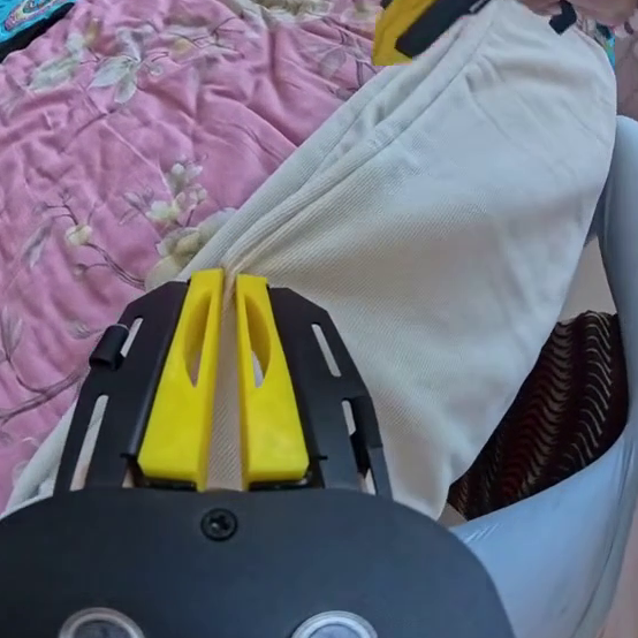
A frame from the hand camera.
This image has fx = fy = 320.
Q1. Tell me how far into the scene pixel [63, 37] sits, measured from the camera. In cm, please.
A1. Around 33.9cm.

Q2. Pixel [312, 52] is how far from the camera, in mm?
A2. Around 368mm.

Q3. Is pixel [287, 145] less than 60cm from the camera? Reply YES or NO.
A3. YES.

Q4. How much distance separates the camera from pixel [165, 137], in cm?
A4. Around 32.4cm.

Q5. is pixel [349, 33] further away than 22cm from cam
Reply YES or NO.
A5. YES.

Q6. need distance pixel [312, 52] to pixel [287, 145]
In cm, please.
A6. Around 19.4cm.

